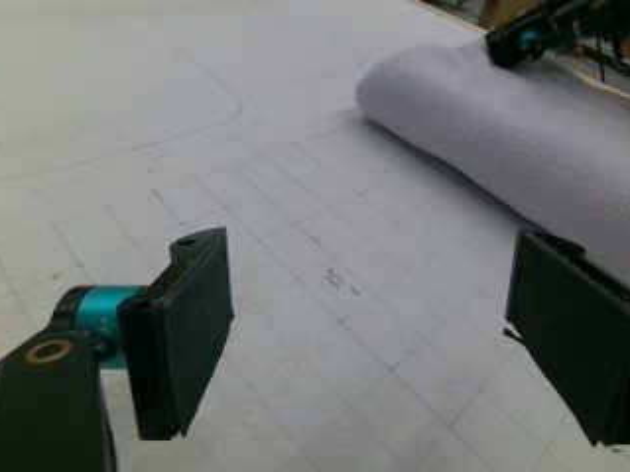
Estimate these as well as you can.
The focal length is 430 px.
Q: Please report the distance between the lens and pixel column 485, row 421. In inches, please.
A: 5.2 inches.
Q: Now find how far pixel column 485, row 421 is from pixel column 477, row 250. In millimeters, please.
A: 81 millimeters.
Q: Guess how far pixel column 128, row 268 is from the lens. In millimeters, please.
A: 152 millimeters.
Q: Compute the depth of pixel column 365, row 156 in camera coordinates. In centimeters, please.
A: 23.3 centimeters.
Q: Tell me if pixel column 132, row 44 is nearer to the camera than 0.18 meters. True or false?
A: False.
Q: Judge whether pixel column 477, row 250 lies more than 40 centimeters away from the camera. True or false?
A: False.
